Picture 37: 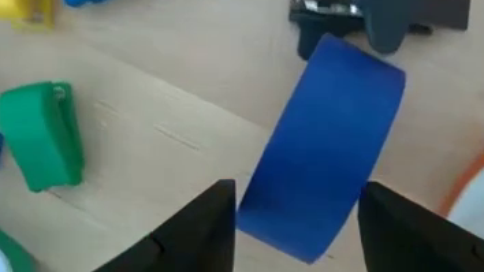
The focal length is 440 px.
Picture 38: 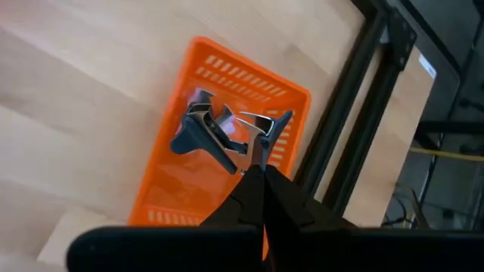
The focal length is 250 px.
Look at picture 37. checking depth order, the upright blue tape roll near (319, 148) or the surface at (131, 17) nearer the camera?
Going with the upright blue tape roll near (319, 148).
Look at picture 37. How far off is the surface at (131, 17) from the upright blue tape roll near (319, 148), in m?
~0.100 meters
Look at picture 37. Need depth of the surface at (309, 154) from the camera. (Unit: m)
About 0.097 meters.
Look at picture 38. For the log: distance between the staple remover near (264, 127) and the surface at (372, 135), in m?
I'd say 0.245 meters.
